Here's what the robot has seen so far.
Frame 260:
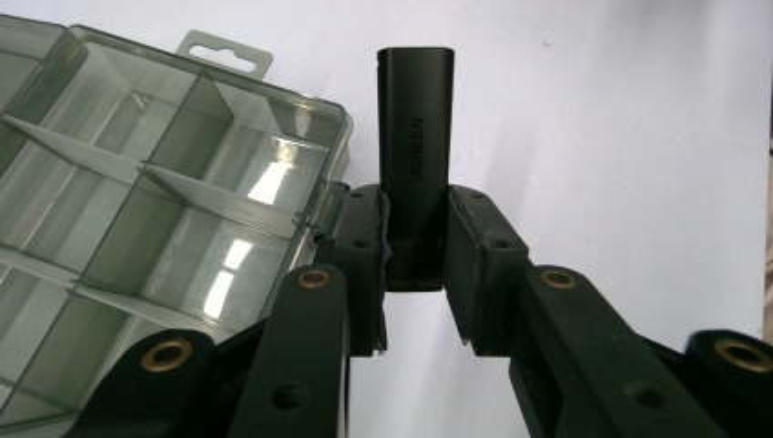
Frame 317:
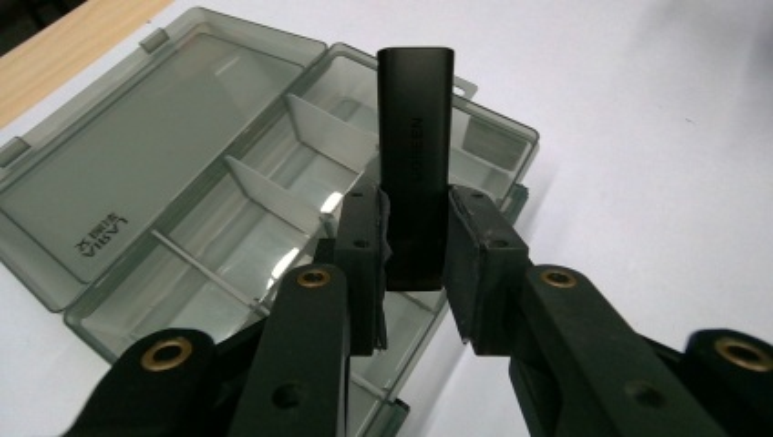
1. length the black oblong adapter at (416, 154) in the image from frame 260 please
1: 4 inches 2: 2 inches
2
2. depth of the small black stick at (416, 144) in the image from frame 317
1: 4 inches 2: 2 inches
1
